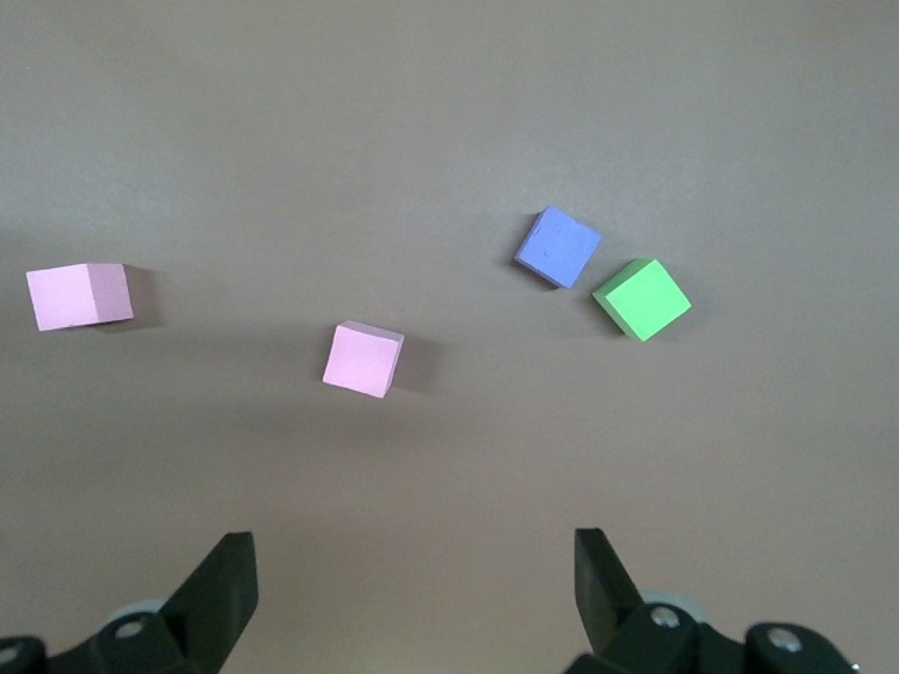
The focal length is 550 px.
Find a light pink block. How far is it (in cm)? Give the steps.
Position in the image: (363, 357)
Endpoints: (331, 349), (395, 367)
Span in the image = √((395 − 331)² + (367 − 349)²) = 66 px
Actual span ≈ 6.5 cm
Distance = focal length × actual span / span in the image = 550 × 6.5 / 66 = 54.2 cm
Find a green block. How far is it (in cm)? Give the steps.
Position in the image: (641, 298)
Endpoints: (615, 321), (671, 276)
Span in the image = √((671 − 615)² + (321 − 276)²) = 72 px
Actual span ≈ 6.6 cm
Distance = focal length × actual span / span in the image = 550 × 6.6 / 72 = 50.4 cm
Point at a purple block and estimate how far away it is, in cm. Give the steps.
Position in the image: (559, 245)
Endpoints: (541, 276), (574, 220)
Span in the image = √((574 − 541)² + (276 − 220)²) = 65 px
Actual span ≈ 6.0 cm
Distance = focal length × actual span / span in the image = 550 × 6.0 / 65 = 50.8 cm
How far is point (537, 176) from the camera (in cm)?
56.4
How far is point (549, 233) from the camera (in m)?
0.513
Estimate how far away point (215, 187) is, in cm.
57.4
